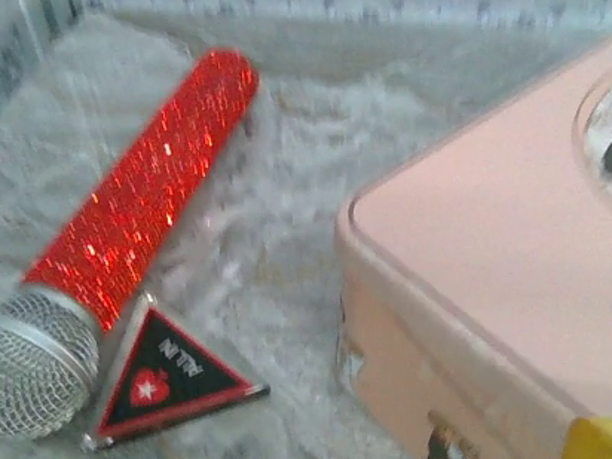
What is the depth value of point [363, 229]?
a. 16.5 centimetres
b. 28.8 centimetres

a. 16.5 centimetres

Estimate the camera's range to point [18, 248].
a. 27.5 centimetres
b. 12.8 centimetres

a. 27.5 centimetres

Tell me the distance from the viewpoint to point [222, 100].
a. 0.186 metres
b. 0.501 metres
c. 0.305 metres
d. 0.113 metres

c. 0.305 metres

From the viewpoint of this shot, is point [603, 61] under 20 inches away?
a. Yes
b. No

a. Yes

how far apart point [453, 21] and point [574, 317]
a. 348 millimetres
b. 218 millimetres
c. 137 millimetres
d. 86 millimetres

a. 348 millimetres

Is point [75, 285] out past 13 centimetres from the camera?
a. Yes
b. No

a. Yes

